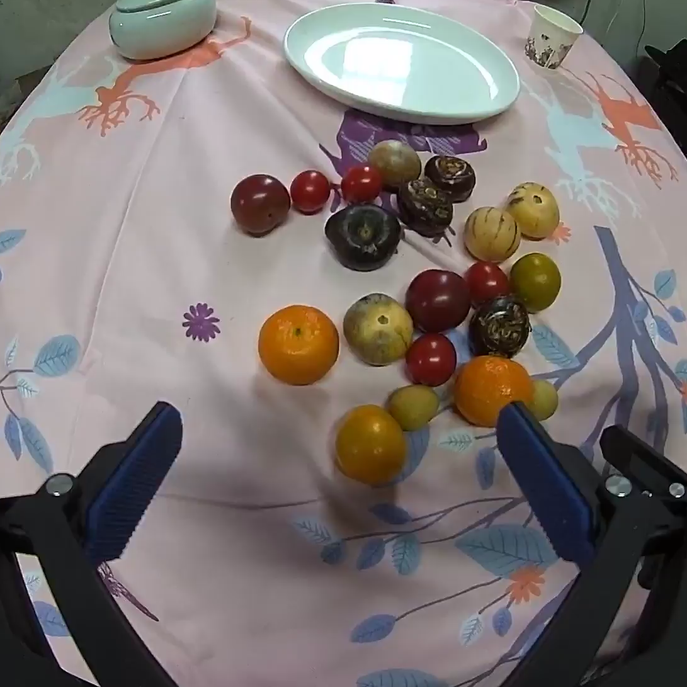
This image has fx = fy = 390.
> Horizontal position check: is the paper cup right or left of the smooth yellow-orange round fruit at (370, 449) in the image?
right
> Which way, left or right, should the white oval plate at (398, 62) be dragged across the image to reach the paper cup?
right
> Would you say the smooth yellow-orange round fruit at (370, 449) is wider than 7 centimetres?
no
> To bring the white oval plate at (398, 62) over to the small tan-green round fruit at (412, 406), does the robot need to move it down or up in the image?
down
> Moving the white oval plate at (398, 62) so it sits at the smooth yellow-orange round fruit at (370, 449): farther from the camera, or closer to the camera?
closer
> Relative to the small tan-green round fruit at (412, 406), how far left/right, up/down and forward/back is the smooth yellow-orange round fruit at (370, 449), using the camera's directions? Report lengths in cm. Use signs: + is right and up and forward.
[-2.5, -1.6, -2.2]
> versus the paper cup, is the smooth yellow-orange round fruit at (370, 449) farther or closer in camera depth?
closer
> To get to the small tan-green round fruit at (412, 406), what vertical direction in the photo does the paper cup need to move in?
down
